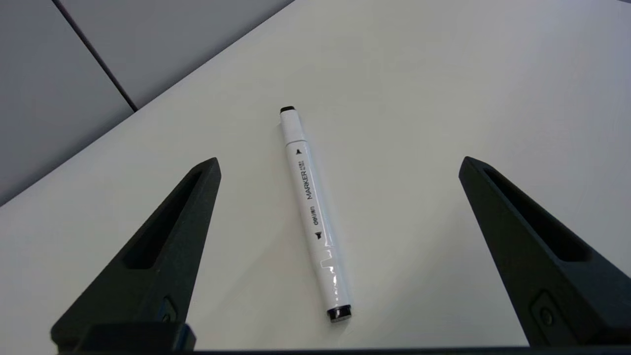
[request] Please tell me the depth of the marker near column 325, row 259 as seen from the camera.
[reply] 0.179 m
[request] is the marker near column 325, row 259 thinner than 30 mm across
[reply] yep
